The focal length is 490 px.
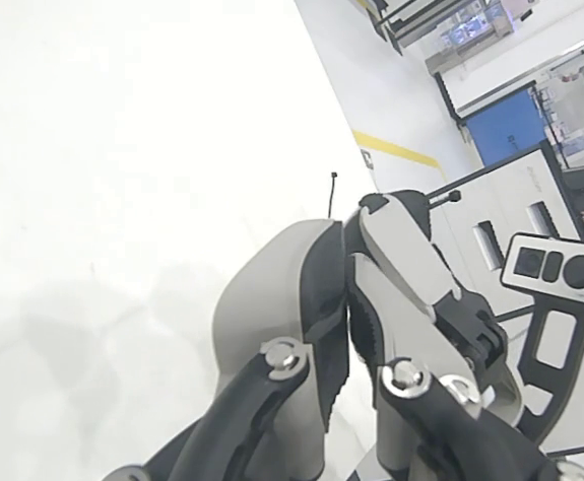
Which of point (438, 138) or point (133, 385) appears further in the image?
point (438, 138)

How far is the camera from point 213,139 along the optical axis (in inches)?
13.77

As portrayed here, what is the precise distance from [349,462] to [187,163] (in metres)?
0.238

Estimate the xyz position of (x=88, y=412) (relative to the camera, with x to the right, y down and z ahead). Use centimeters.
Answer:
(-8.5, 7.3, 20.2)

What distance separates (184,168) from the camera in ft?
1.023

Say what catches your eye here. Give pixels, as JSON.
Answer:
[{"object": "zip tie", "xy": [332, 190]}]

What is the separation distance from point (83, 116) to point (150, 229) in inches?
2.78

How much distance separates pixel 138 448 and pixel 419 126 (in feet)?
10.635

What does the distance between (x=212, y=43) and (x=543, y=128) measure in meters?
4.500

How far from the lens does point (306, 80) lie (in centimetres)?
52.9

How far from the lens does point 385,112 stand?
2632 mm

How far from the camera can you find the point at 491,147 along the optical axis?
4286 millimetres

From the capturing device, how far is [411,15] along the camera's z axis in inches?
133.87

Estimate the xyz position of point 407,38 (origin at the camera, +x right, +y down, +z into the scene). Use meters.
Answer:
(0.922, -1.594, 3.557)

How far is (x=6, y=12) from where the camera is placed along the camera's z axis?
252 mm

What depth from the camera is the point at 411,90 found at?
3394 mm

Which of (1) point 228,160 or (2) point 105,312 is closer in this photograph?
(2) point 105,312
